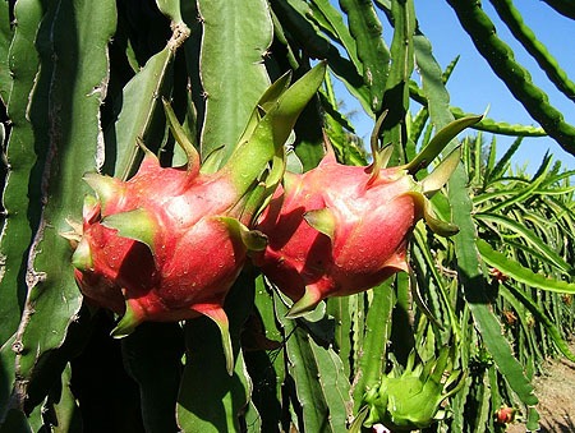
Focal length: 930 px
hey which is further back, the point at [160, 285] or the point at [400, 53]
the point at [400, 53]
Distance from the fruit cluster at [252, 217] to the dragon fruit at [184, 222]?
4.7 centimetres
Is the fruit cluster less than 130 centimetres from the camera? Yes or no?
yes
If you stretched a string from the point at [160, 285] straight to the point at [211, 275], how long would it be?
3.1 centimetres
